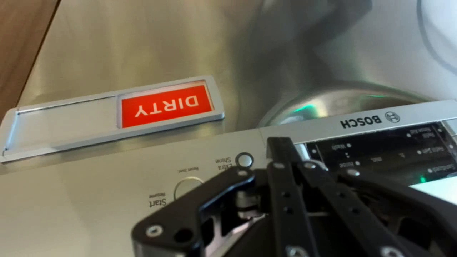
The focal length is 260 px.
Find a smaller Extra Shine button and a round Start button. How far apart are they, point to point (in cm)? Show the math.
Smaller Extra Shine button: pixel (245, 159), depth ~ 18.9 cm
Round Start button: pixel (186, 184), depth ~ 17.9 cm
Offset across the image ~ 4.4 cm
Depth offset = 18.9 - 17.9 = 1.0 cm
Distance = sqrt(offset across the image**2 + depth offset**2) = sqrt(4.4**2 + 1.0**2) = 4.5 cm
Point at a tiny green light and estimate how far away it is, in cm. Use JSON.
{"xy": [422, 180], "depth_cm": 18.8}
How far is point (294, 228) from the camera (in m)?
0.077
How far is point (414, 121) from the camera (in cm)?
21.3
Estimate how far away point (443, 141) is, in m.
0.205
